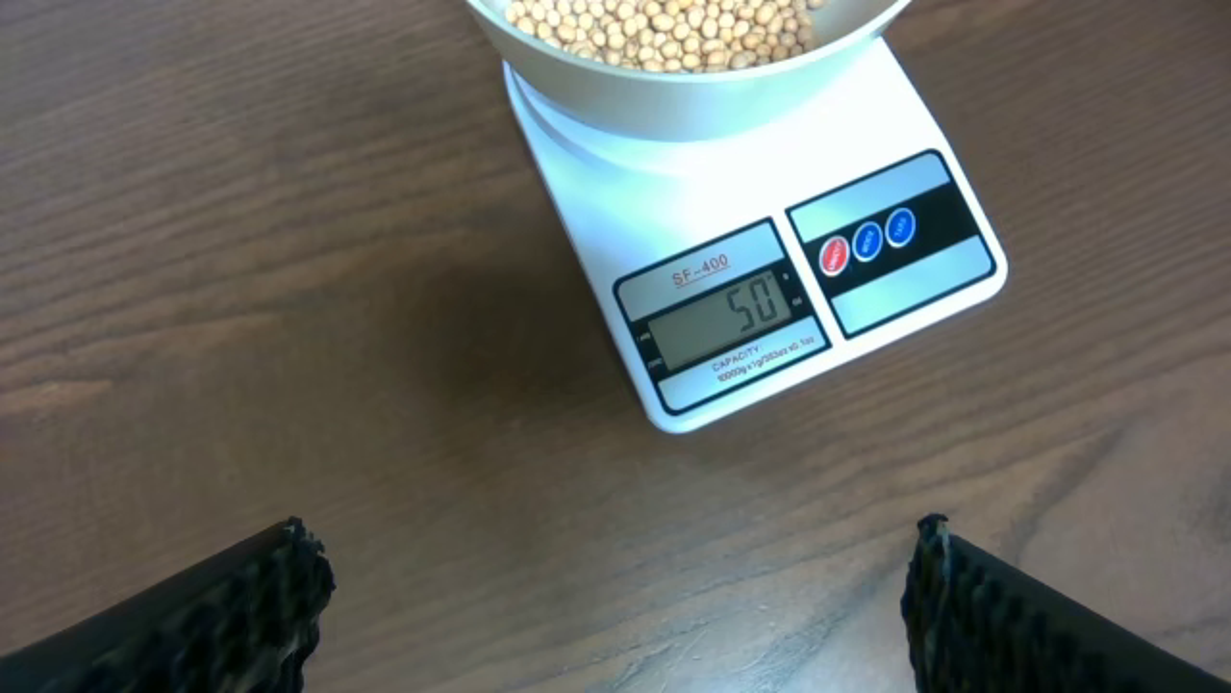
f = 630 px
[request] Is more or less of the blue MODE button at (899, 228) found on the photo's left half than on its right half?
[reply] Less.
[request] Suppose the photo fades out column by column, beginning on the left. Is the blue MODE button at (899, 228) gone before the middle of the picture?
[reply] No.
